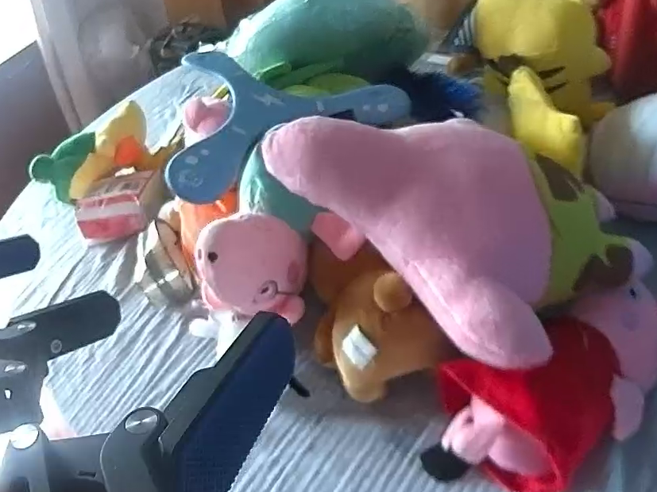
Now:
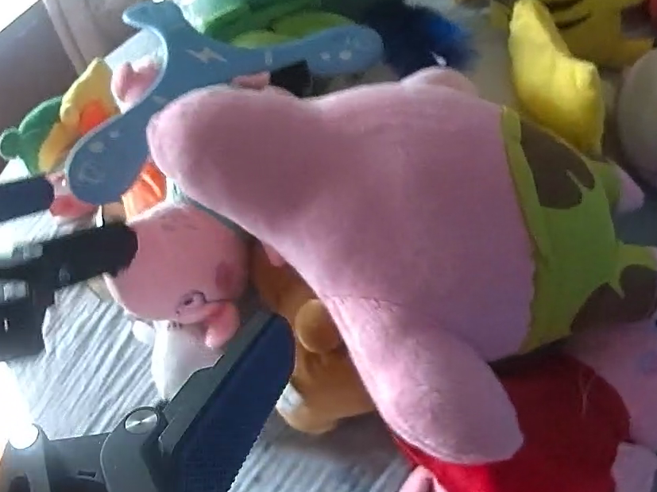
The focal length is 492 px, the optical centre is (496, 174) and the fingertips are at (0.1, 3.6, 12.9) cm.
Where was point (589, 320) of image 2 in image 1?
[585, 283]
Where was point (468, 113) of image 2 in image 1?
[501, 141]
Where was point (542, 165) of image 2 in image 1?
[552, 174]
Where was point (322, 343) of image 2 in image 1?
[396, 303]
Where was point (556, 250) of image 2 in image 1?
[564, 227]
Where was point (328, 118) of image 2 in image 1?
[409, 140]
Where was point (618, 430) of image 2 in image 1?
[612, 365]
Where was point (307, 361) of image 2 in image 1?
[381, 320]
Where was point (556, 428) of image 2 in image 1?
[569, 358]
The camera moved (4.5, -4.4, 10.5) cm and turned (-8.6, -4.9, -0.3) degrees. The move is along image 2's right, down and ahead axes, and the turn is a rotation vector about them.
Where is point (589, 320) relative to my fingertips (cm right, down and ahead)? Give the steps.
In image 1: (585, 283)
Lens distortion: small
With the camera's turn undone = (585, 283) rotated by (8.6, 4.9, 0.3) degrees = (626, 209)
Disparity in y = 209 - 320 = -111 px
Pixels from centre = 209 - 174 = 35 px
Depth = (focal length × move down - pixels from centre × move ahead) / disparity = (492 × (-4.4) - 35 × 10.5) / (-111) = (-2164.8 - 367.5) / (-111) = -2532.3 / (-111) = 22.8 cm
Right of the camera ≈ 4.5 cm
Down from the camera ≈ 7.1 cm
Offset = (right, down, depth) - fingertips = (4.5, 7.1, 22.8) - (0.1, 3.6, 12.9) = (4.4, 3.5, 9.9) cm
Between the fingers? no
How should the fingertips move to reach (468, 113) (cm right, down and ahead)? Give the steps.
In image 1: (501, 141)
Lens distortion: small
With the camera's turn undone = (501, 141) rotated by (8.6, 4.9, 0.3) degrees = (544, 65)
Disparity in x = 544 - 468 = 76 px
Pixels from centre = 544 - 496 = 48 px
Depth = (focal length × move right - pixels from centre × move ahead) / disparity = (492 × 4.5 - 48 × 10.5) / 76 = (2214 - 504) / 76 = 1710 / 76 = 22.5 cm
Right of the camera = (x - centre x) × depth / focal length = (468 - 496) × 22.5 / 492 = -1.3 cm
Down from the camera = (y - centre y) × depth / focal length = (113 - 174) × 22.5 / 492 = -2.8 cm
Offset = (right, down, depth) - fingertips = (-1.3, -2.8, 22.5) - (0.1, 3.6, 12.9) = (-1.4, -6.4, 9.6) cm
Between the fingers? no
